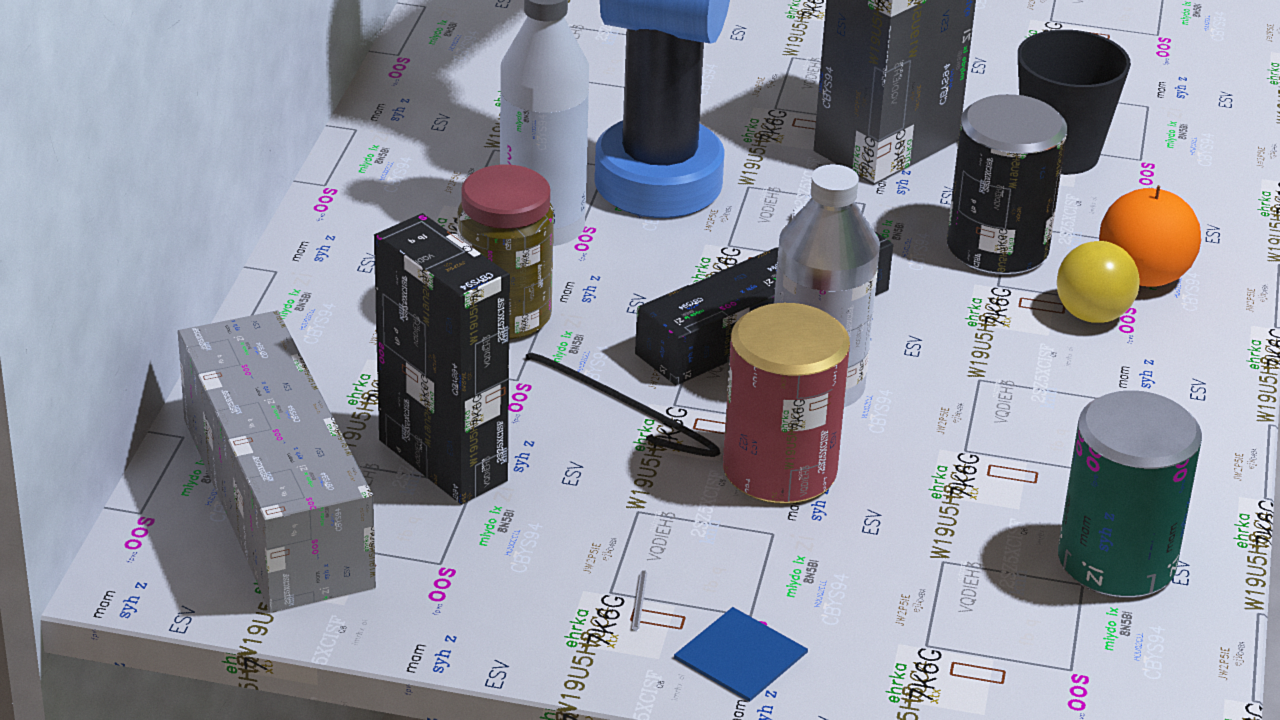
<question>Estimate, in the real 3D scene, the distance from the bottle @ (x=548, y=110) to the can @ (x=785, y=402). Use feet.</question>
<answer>1.1</answer>
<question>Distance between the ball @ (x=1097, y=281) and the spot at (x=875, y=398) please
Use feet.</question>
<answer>0.6</answer>
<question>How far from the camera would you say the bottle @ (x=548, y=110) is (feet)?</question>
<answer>6.5</answer>
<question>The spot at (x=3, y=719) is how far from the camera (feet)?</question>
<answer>8.7</answer>
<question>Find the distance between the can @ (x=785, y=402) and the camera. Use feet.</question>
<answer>5.8</answer>
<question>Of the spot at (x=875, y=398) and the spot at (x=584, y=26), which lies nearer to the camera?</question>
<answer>spot at (x=875, y=398)</answer>
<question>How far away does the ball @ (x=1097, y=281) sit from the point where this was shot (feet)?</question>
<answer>6.4</answer>
